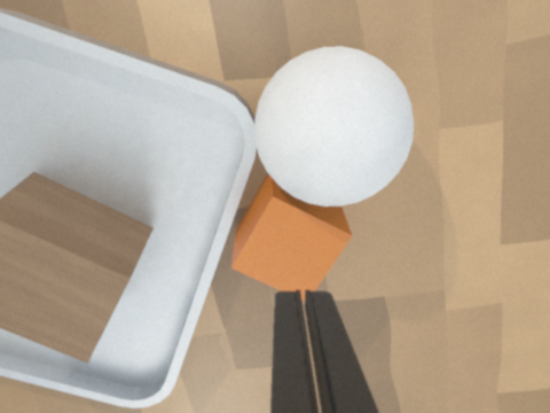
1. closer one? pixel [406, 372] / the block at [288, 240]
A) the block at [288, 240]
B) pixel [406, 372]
A)
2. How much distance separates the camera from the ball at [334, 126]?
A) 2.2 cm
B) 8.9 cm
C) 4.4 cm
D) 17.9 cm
D)
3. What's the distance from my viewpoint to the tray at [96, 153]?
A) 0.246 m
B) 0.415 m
A)
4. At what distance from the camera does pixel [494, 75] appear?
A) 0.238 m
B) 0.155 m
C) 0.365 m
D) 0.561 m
A)
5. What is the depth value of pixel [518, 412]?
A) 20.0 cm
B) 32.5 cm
B)
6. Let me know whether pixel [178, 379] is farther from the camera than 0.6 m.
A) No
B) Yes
A)
